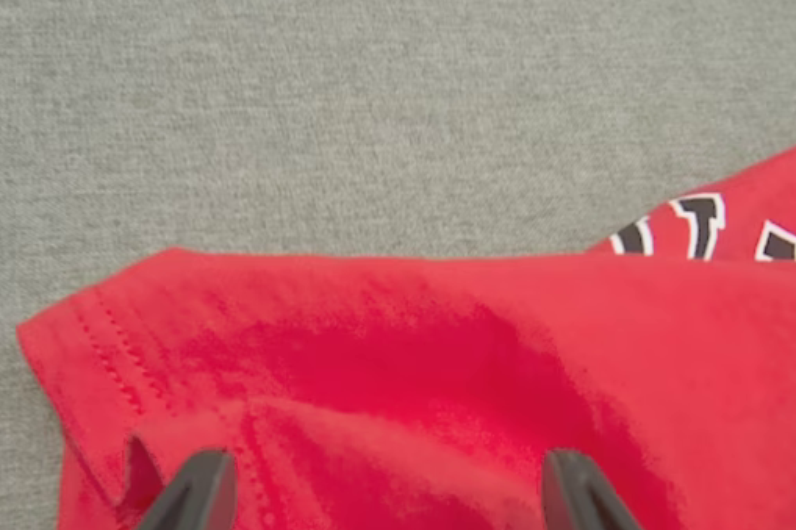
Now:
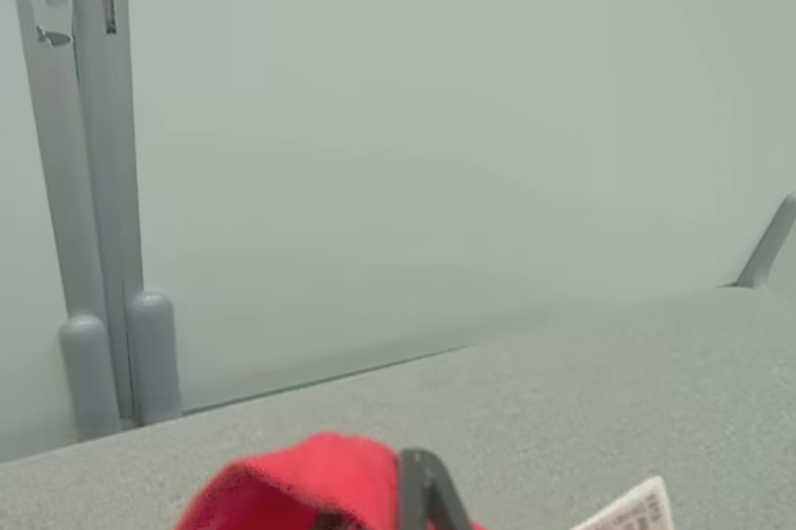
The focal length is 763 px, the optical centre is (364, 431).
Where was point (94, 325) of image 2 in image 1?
out of view
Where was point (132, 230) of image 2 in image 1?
out of view
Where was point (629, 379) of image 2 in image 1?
out of view
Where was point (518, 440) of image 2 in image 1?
out of view
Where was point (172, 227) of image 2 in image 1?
out of view
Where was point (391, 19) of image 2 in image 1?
out of view
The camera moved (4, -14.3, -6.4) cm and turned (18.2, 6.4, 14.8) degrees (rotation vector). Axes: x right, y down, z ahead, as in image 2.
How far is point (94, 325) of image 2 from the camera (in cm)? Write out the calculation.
Same point in image 1: out of view, so can't triangulate
Estimated depth: about 67.2 cm
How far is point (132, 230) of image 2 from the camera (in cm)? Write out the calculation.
Same point in image 1: out of view, so can't triangulate
Estimated depth: about 64.3 cm
